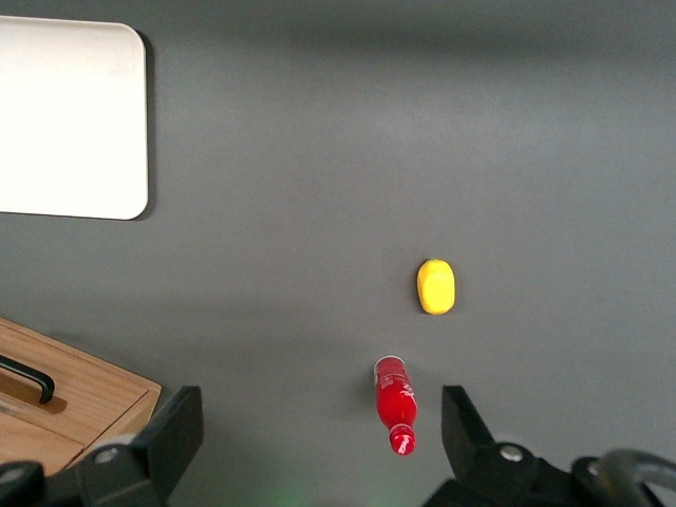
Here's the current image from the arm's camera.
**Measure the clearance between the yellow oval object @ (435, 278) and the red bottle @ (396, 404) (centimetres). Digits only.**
8.3

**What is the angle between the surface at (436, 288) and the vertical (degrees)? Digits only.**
87

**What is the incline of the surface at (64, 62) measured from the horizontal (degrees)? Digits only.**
1

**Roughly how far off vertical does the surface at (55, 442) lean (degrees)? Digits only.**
2

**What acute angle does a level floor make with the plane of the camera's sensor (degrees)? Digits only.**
10

